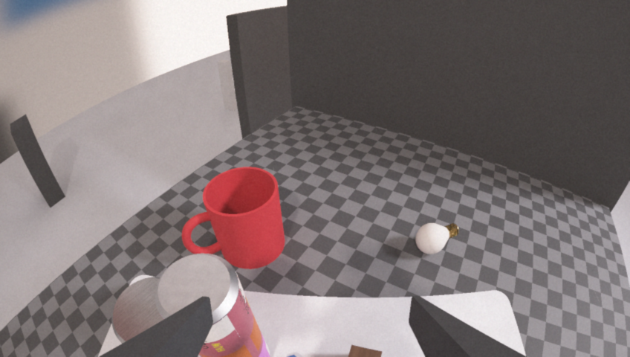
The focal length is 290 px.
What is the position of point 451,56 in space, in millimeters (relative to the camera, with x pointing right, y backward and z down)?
(230, -425, -205)

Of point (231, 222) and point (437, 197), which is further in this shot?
point (437, 197)

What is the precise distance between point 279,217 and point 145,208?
236 millimetres

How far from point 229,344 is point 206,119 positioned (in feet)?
8.854

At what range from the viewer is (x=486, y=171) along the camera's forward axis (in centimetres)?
45.4

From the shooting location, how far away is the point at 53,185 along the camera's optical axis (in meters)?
1.570

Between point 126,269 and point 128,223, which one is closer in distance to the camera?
point 126,269

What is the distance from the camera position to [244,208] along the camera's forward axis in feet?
1.175

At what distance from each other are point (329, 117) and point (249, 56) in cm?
50.6

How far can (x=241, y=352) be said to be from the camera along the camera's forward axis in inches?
6.60

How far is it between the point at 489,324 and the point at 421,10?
46.5cm

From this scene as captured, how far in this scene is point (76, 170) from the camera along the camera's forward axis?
6.471 feet

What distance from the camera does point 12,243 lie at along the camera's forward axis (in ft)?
4.134

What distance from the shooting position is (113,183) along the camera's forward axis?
1.818 metres

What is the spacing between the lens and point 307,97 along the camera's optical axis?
0.637m

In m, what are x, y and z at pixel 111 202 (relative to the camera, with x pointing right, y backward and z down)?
(-1.395, -1.647, 0.165)

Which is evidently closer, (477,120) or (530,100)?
(530,100)
